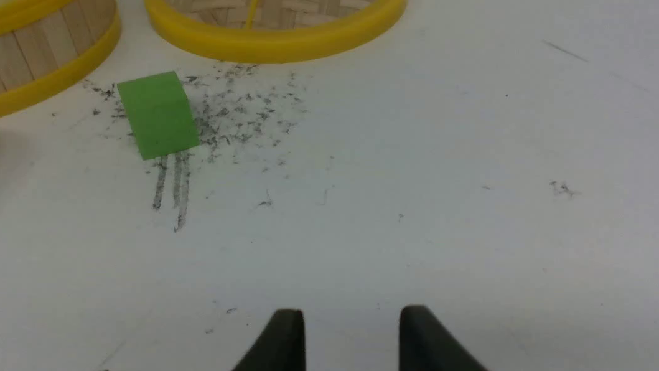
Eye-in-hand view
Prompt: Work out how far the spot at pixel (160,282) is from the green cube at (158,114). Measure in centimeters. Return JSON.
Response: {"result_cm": 10.3}

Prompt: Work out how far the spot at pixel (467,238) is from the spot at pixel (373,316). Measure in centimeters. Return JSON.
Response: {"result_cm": 6.7}

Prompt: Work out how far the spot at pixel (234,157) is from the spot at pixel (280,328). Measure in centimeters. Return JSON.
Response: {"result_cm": 24.1}

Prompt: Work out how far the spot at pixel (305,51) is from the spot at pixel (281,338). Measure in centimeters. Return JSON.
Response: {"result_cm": 33.6}

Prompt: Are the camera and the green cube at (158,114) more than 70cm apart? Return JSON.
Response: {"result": false}

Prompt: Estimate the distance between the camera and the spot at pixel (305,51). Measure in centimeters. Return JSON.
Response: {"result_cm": 41.1}

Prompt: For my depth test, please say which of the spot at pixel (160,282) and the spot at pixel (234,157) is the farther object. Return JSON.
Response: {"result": "spot at pixel (234,157)"}

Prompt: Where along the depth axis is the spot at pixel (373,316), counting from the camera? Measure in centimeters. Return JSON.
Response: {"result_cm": 24.9}

